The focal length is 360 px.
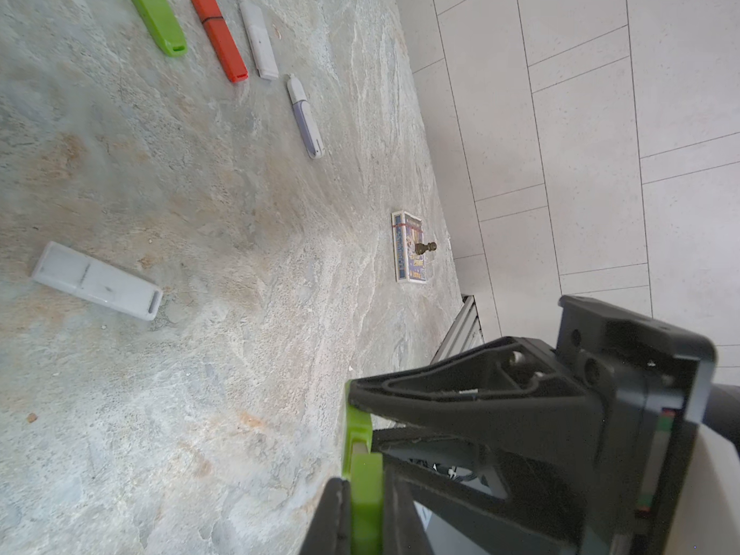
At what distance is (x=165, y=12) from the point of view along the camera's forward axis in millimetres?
227

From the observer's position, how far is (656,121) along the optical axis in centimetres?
54.3

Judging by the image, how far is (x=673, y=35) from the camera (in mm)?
505

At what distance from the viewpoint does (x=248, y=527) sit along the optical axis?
0.240m

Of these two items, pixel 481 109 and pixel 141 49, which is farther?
pixel 481 109

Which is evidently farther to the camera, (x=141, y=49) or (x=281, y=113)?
(x=281, y=113)

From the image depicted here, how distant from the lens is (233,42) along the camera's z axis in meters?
0.270

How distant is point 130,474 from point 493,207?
0.651 meters

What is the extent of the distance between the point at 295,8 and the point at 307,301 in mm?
265

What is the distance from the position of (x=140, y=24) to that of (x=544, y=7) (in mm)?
570

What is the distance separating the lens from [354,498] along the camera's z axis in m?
0.079

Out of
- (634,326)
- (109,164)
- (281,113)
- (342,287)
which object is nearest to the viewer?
(634,326)

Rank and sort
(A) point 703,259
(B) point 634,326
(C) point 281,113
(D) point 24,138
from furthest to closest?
(A) point 703,259 → (C) point 281,113 → (D) point 24,138 → (B) point 634,326

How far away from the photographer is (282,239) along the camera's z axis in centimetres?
29.9

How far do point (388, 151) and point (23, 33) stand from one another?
1.223ft

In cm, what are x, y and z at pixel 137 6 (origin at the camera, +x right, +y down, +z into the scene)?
(-13.7, -14.9, 21.6)

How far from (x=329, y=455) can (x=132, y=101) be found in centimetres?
28.4

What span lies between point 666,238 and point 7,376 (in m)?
0.782

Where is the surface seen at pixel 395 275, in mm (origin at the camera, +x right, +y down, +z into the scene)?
(33, 0, 472)

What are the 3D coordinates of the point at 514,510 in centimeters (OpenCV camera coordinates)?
(5.0, 7.6, 12.4)

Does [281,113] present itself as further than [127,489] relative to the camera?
Yes

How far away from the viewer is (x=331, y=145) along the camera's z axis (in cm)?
37.7

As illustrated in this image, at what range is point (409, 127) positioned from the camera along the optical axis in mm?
557
